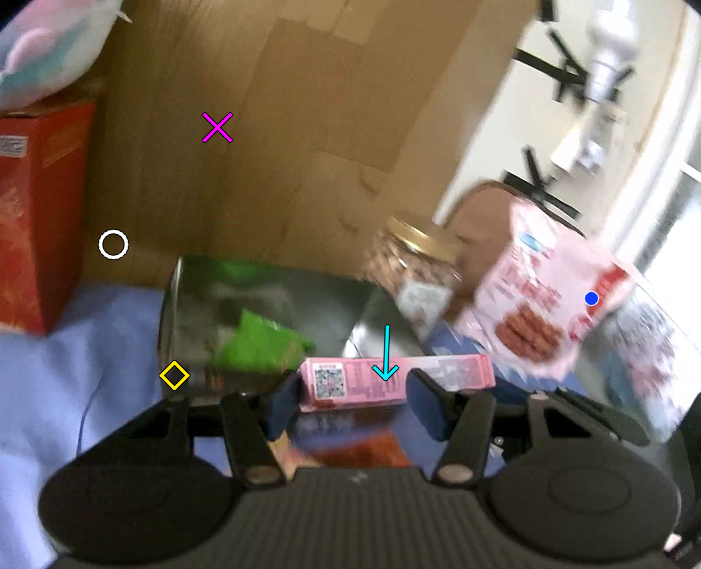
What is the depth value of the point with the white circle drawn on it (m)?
around 0.283 m
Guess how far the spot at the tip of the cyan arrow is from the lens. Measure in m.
around 0.148 m
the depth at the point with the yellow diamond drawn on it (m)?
around 0.165 m
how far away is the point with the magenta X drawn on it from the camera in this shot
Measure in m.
around 0.258 m
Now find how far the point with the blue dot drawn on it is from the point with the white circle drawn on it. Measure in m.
around 0.617 m
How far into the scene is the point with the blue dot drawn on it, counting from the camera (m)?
around 0.382 m
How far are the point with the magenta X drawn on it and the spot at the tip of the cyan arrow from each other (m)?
around 0.272 m
